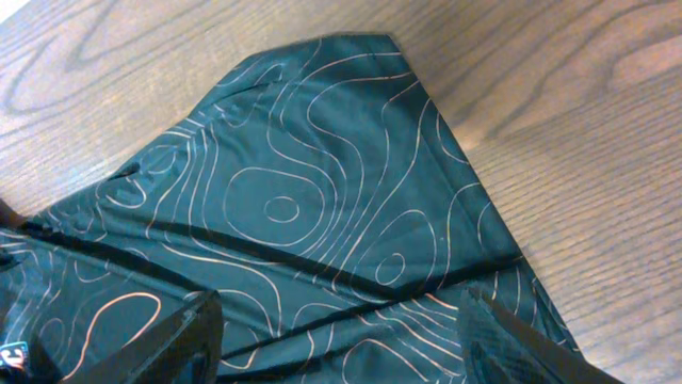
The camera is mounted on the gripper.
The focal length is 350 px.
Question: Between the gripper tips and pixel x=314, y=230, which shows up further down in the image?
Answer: the gripper tips

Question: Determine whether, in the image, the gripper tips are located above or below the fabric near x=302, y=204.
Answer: below

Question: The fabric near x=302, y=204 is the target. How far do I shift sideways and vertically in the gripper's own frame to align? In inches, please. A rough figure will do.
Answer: left: 1 in, down: 2 in

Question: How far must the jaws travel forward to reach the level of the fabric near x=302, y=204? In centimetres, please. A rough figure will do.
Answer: ~17 cm

